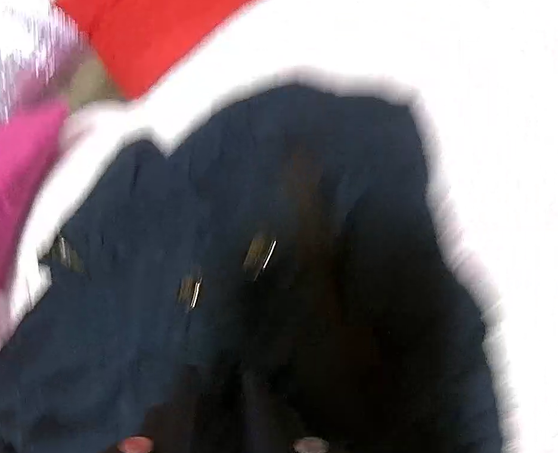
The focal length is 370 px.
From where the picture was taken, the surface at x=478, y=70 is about 19 cm away.
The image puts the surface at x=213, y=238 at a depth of 17 cm.
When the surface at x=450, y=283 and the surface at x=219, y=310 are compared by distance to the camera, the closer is the surface at x=450, y=283.
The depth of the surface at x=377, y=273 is 13 cm.
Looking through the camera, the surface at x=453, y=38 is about 21 cm away.
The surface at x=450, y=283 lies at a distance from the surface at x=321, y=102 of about 12 cm.
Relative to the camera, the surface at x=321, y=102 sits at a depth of 20 cm.
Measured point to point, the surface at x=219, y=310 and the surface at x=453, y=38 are 24 cm apart.
